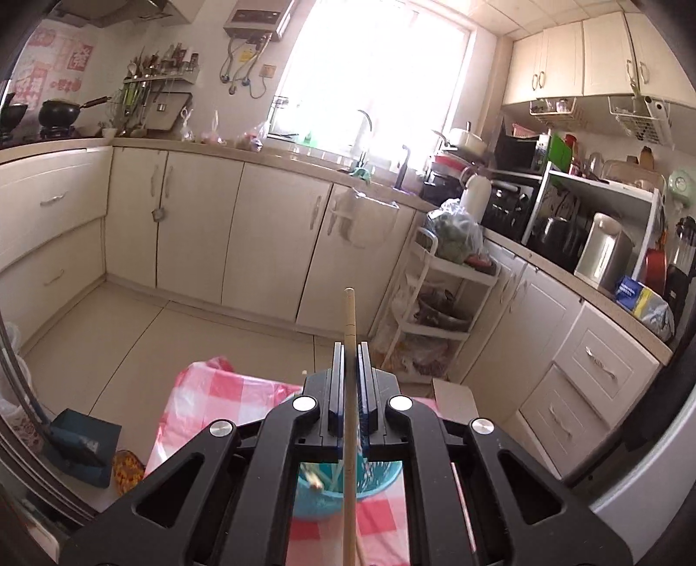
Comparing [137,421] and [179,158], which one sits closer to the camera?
[137,421]

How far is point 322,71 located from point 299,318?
4.884ft

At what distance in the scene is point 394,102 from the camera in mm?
1416

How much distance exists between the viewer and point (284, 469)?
2.06 inches

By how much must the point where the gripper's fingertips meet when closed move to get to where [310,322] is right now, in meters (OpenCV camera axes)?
(-0.172, 0.156, 1.149)

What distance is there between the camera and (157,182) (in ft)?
2.932

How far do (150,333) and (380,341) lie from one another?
1.032 meters

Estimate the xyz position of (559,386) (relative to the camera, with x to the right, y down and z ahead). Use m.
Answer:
(0.673, 0.328, 0.598)

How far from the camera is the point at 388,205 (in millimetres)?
932

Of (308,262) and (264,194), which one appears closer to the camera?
(264,194)

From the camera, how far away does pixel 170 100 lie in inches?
41.79

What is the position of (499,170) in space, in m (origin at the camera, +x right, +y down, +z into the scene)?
(0.914, -0.670, 1.310)

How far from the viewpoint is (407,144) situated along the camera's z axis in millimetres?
1529

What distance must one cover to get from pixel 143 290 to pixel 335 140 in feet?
4.577

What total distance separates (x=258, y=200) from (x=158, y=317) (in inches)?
28.71

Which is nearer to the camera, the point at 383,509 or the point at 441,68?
the point at 383,509

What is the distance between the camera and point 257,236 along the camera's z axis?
3.520 feet

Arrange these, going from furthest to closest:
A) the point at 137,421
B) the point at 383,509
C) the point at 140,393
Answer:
the point at 140,393 > the point at 137,421 > the point at 383,509

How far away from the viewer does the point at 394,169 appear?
1.574 m

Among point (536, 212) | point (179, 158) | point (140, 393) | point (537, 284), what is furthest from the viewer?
point (536, 212)

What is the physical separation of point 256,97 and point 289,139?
343 mm

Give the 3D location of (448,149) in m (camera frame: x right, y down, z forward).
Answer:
(0.578, -0.757, 1.305)

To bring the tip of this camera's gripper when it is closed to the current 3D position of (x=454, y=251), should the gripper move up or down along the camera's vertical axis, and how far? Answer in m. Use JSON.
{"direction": "up", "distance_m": 0.149}

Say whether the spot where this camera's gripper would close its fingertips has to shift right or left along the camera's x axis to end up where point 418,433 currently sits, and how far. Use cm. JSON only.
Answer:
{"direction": "right", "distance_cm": 2.0}

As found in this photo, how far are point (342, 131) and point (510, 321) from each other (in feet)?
4.546

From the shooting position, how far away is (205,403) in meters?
0.353

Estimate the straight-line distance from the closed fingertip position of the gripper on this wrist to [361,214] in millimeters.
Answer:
863
